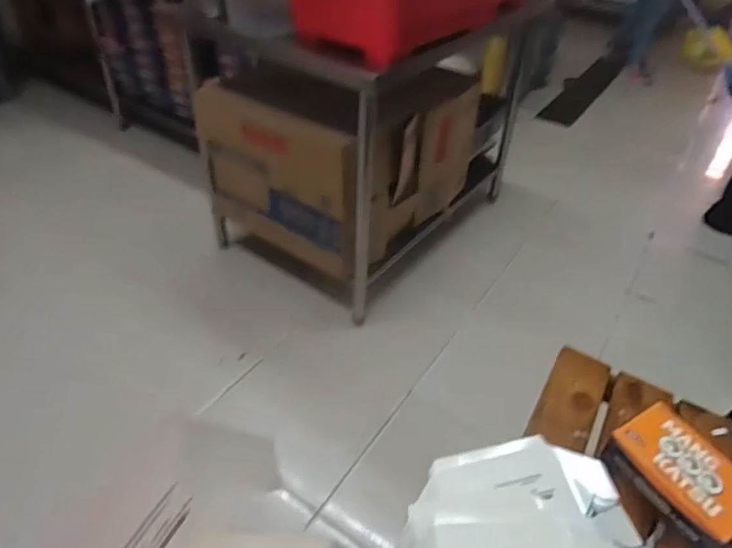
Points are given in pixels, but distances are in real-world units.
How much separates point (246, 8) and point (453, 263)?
1149 mm

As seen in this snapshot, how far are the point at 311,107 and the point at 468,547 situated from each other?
48.88 inches

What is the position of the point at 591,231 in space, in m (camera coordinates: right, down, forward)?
(0.871, -0.165, 1.974)

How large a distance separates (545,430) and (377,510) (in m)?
0.53

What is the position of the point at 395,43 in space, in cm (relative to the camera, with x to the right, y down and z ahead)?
(6.1, -47.5, 105.5)

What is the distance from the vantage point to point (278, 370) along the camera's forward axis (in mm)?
1499

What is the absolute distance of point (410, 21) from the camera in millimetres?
1050

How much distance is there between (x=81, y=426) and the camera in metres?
1.32

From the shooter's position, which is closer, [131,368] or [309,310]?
[131,368]

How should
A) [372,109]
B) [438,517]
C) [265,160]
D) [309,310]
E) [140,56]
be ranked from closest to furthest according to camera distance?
[438,517] → [372,109] → [265,160] → [309,310] → [140,56]

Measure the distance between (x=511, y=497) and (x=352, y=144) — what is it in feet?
2.67

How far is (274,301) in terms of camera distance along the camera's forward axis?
1.73 m

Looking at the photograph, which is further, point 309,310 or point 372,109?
point 309,310

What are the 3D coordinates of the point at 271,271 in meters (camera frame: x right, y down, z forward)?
(-0.325, -0.009, 1.812)

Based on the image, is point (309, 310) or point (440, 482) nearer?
point (440, 482)

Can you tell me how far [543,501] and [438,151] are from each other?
3.608 ft

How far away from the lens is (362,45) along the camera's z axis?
1.10 m

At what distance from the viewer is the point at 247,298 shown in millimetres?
1759

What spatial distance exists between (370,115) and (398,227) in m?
0.46

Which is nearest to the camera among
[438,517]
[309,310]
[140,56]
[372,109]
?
[438,517]

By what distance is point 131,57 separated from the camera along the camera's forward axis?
2.09 meters

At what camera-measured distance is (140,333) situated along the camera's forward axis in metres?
1.55

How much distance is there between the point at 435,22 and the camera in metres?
1.11
